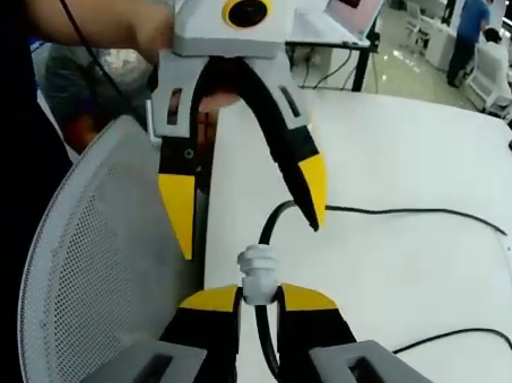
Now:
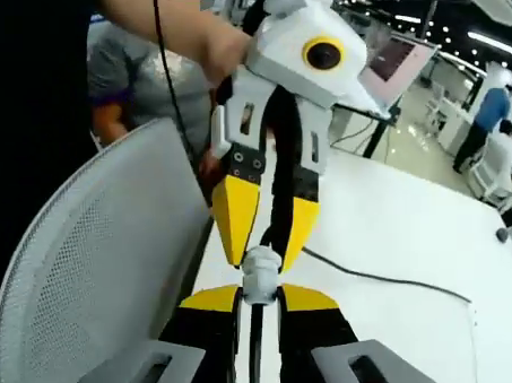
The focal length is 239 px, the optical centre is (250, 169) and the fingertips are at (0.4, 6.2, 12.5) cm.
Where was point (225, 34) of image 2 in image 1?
[150, 17]
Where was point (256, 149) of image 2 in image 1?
[186, 137]
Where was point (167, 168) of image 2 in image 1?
[141, 164]
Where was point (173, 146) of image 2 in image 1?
[140, 140]
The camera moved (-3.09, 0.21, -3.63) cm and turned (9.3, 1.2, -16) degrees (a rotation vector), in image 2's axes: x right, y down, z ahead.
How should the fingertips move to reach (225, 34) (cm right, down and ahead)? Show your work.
Match in image 1: (150, 17)
Lens distortion: too large to triangulate
Estimated depth: about 20.6 cm
Right of the camera: about -2.4 cm
Down from the camera: about -13.2 cm
Offset = (right, down, depth) - fingertips = (-2.4, -13.2, 20.6) - (0.4, 6.2, 12.5) = (-2.8, -19.4, 8.1) cm
Between the fingers? no
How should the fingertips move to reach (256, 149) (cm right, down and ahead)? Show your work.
Match in image 1: (186, 137)
Lens distortion: small
With the camera's turn undone = (186, 137) rotated by (-9.3, -1.2, 16) degrees = (187, 159)
Shift in x = 187 - 256 = -69 px
Pixels from centre = 187 - 250 = -63 px
Depth = (focal length * move right - pixels from centre * move ahead) / shift = (239 * (-3.09) - (-63) * (-3.63)) / (-69) = (-738.51 - 228.69) / (-69) = -967.2 / (-69) = 14.0 cm
Right of the camera = (x - centre x) * depth / focal length = (256 - 250) * 14.0 / 239 = 0.4 cm
Down from the camera = (y - centre y) * depth / focal length = (149 - 169) * 14.0 / 239 = -1.2 cm
Offset = (right, down, depth) - fingertips = (0.4, -1.2, 14.0) - (0.4, 6.2, 12.5) = (0.0, -7.4, 1.5) cm
Between the fingers? no
